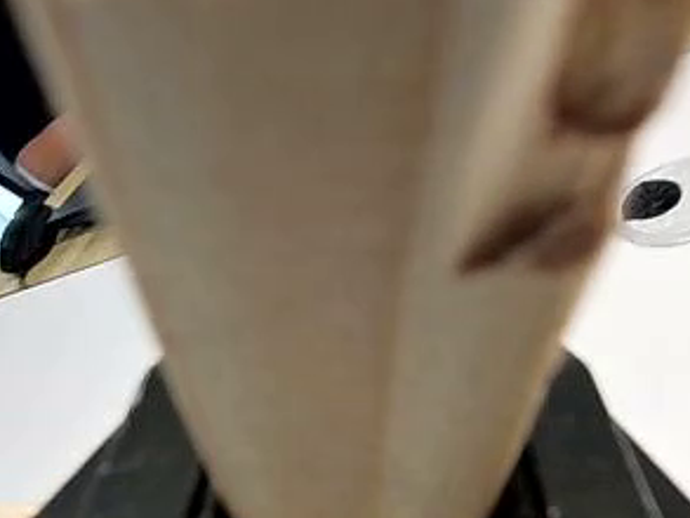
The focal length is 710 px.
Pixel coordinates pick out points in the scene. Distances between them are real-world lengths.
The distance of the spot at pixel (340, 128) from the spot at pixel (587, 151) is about 15 millimeters.
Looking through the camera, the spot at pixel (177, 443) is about 67 millimeters away.
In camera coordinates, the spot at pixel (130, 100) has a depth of 40 millimeters.
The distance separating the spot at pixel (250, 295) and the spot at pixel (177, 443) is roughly 26 millimeters.
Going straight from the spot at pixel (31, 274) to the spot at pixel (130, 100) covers 754 millimeters.
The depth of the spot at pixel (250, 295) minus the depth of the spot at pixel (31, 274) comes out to -683 millimeters.
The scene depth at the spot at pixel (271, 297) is 48 millimeters.
